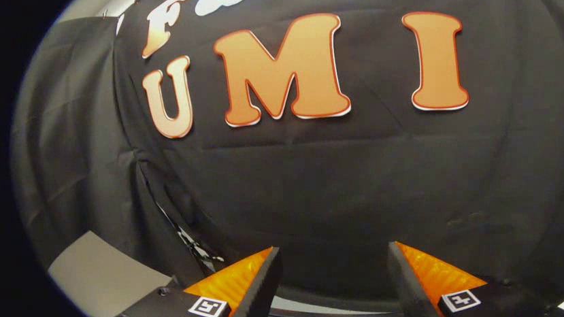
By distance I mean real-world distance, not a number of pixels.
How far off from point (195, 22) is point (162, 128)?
512 millimetres

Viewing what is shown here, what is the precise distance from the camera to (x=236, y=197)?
2.752ft

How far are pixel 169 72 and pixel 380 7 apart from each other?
0.76 meters

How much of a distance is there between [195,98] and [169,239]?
2.959ft

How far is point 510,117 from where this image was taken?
362 millimetres

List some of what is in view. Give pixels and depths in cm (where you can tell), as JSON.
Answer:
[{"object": "black cloth wall", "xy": [333, 193], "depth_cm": 64.6}, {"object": "pale grey flat panel", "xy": [94, 279]}]

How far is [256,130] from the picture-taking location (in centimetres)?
66.5

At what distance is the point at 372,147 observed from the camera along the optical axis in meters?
0.55

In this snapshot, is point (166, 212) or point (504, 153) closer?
point (504, 153)

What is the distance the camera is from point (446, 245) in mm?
567

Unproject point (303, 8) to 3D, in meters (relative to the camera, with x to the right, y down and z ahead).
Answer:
(0.028, -0.469, 0.477)

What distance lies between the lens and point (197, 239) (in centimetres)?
124.6

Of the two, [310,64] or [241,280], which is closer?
[241,280]

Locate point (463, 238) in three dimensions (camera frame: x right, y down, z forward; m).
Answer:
(0.610, 0.329, 0.535)

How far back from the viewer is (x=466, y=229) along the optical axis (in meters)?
0.52

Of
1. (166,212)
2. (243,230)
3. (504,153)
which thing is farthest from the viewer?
(166,212)

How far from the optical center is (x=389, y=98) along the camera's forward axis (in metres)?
0.49

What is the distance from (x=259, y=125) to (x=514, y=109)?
0.77 meters
